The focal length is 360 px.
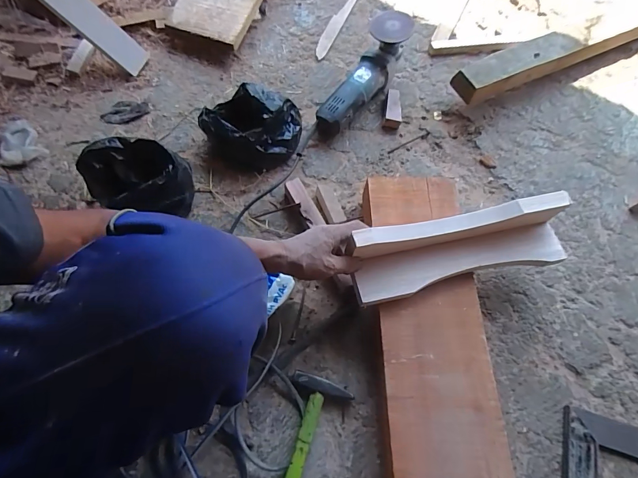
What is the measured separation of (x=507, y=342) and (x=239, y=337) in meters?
0.53

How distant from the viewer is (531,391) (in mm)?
572

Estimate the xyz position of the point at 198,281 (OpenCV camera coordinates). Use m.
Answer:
(-0.071, 0.025, 0.210)

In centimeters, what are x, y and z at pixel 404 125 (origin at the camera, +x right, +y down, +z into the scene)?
(17.7, -23.7, 77.5)

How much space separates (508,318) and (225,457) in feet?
1.60

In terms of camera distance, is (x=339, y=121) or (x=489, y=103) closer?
(x=339, y=121)

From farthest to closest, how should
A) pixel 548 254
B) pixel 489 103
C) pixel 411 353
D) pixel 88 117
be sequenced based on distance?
1. pixel 489 103
2. pixel 88 117
3. pixel 548 254
4. pixel 411 353

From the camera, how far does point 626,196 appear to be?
72.7 centimetres

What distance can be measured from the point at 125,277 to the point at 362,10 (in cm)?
95.6

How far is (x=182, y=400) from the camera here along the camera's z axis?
0.852 ft

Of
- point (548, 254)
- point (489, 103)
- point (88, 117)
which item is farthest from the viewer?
point (489, 103)

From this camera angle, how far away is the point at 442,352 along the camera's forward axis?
0.52 metres

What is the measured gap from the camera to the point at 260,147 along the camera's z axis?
2.185ft

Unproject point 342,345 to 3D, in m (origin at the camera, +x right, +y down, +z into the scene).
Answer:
(0.036, 0.168, 0.573)

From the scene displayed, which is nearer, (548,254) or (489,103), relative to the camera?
(548,254)

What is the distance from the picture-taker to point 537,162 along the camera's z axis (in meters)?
0.76

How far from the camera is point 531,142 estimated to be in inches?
30.45

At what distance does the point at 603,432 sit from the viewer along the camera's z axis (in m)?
0.54

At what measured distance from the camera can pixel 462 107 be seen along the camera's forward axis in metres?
0.80

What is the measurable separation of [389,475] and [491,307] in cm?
30.7

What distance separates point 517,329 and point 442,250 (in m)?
0.20

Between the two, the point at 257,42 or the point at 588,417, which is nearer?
the point at 588,417

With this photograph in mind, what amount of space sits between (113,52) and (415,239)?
693mm
